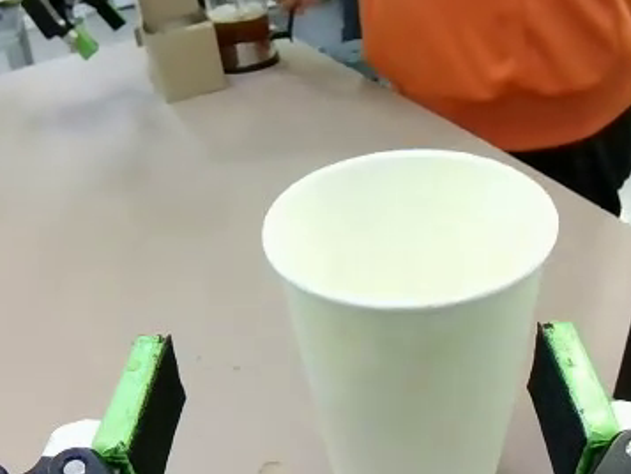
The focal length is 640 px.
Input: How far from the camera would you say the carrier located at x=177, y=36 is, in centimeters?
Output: The camera is 75.9 cm from the carrier located at x=177, y=36.
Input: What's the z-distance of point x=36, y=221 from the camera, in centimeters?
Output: Roughly 56.4 cm.
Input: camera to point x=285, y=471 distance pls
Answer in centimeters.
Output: Roughly 31.2 cm.
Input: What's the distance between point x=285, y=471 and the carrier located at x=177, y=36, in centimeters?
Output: ~59.7 cm
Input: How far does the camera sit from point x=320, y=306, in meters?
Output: I'd say 0.172 m.
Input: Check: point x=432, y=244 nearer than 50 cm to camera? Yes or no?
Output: yes
